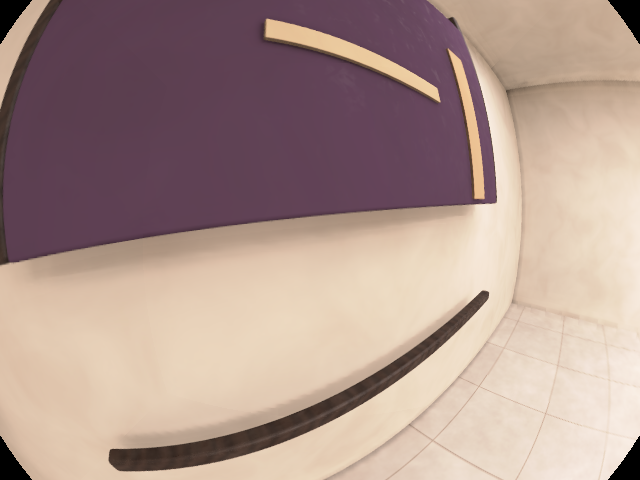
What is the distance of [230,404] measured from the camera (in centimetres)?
43.4

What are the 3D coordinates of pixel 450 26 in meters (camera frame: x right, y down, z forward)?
(0.624, -1.020, 0.597)

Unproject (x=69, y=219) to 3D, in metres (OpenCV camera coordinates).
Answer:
(-0.316, -0.026, 0.156)

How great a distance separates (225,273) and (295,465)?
0.841 meters

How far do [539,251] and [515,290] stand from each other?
59.4cm

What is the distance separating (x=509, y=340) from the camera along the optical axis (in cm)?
146.6

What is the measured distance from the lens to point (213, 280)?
40.3 cm

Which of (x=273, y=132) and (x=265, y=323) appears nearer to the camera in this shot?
(x=273, y=132)

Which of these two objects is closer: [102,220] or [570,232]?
[102,220]

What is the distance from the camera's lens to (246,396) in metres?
0.455

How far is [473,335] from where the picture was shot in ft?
4.146

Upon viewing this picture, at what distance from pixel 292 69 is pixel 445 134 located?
1.529ft

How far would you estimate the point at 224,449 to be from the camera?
30.0 cm

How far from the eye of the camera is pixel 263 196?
0.969 ft

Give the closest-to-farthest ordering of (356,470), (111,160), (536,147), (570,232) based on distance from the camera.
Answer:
1. (111,160)
2. (356,470)
3. (570,232)
4. (536,147)

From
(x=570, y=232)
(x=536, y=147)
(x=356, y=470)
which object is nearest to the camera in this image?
(x=356, y=470)

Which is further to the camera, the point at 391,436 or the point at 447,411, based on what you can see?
the point at 447,411

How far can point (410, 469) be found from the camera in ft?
2.161

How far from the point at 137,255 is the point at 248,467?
0.776m

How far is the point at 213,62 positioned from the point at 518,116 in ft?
10.270

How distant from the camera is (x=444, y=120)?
0.522m

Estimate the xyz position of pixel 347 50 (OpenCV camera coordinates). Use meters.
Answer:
(0.053, -0.363, 0.324)

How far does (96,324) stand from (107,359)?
85 millimetres
